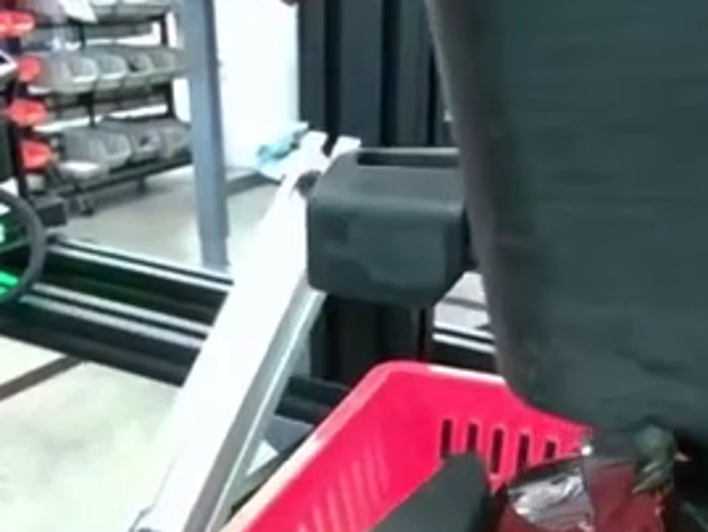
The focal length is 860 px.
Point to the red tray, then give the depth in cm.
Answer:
(348, 478), 19.7 cm

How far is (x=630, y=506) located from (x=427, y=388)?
0.128 m

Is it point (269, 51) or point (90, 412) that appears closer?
point (90, 412)

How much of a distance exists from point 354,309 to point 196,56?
2250mm

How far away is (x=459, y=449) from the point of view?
0.738 feet

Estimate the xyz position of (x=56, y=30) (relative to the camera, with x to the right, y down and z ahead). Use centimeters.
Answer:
(-107.8, -86.2, 347.4)

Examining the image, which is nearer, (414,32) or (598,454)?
(598,454)

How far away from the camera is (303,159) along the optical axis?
0.922ft

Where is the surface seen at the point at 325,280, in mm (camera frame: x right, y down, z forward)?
(-4, 3, 141)

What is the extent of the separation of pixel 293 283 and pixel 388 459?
0.229 feet

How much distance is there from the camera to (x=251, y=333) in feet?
0.844

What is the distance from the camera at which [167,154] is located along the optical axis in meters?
3.799

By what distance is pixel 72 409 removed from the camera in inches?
82.65

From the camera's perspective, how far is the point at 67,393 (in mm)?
2178

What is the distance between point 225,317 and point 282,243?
0.029 m

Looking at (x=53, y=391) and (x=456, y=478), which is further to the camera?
(x=53, y=391)

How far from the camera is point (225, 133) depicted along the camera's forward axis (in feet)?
8.519

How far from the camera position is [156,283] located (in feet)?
1.372
